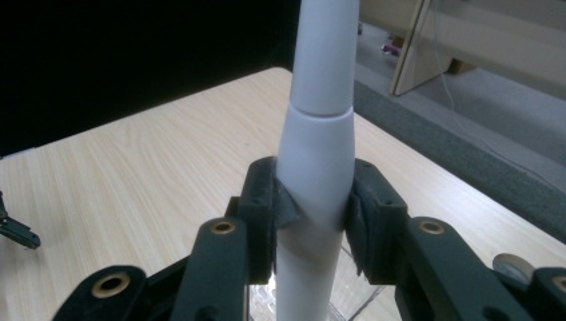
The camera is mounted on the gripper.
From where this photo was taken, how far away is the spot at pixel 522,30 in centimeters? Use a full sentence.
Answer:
Relative to the camera, the spot at pixel 522,30 sits at a depth of 117.0 cm.
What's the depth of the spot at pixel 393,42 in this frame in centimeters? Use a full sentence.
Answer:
The spot at pixel 393,42 has a depth from the camera of 216.7 cm.
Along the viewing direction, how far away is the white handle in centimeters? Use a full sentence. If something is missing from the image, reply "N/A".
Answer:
The z-distance from the camera to the white handle is 8.4 cm.
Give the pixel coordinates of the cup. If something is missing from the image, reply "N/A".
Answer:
N/A
